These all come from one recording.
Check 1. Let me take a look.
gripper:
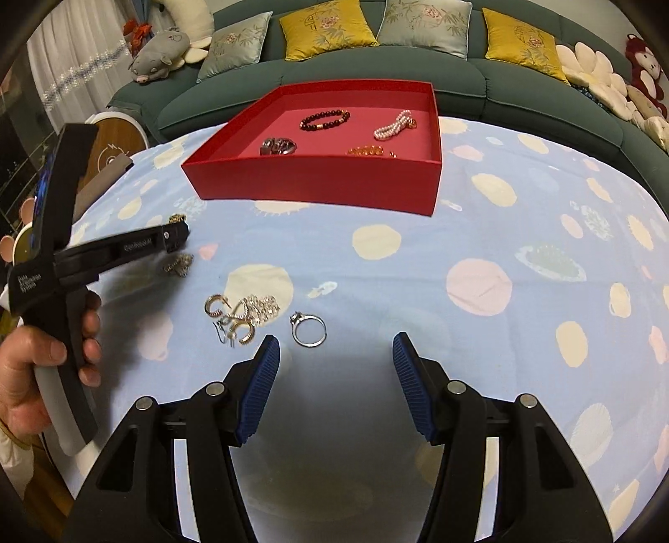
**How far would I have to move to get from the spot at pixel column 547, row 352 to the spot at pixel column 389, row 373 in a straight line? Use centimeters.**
10.5

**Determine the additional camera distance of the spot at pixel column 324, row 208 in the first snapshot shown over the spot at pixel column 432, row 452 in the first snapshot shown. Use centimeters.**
11.0

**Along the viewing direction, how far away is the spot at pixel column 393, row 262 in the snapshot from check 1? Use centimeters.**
17.0

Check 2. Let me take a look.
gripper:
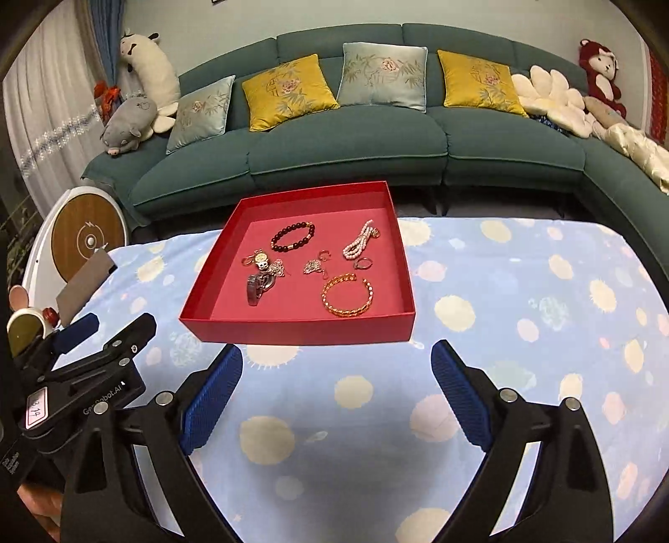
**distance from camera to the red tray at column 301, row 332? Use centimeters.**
23.6

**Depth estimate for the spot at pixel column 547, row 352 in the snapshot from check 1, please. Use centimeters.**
11.4

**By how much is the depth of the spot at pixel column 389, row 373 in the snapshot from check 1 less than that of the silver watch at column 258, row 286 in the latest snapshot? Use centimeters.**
17.8

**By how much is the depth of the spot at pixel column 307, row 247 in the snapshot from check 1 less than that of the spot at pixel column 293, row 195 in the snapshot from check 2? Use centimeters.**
20.6

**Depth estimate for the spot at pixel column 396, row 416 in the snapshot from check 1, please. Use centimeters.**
11.5

